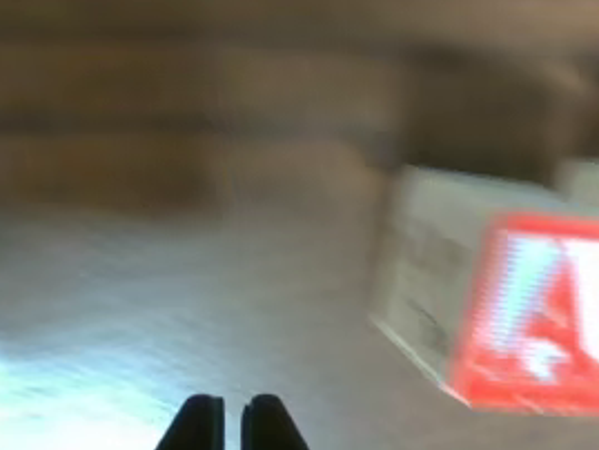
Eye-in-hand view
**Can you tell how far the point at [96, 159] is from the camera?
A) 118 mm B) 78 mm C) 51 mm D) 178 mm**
A)

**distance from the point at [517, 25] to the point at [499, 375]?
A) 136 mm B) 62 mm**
B)

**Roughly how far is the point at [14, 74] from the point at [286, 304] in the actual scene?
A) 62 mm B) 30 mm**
A)

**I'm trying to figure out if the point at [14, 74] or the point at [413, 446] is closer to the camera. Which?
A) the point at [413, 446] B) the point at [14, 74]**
B)

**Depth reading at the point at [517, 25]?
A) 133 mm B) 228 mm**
A)

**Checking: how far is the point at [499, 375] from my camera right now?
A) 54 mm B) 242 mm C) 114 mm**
C)

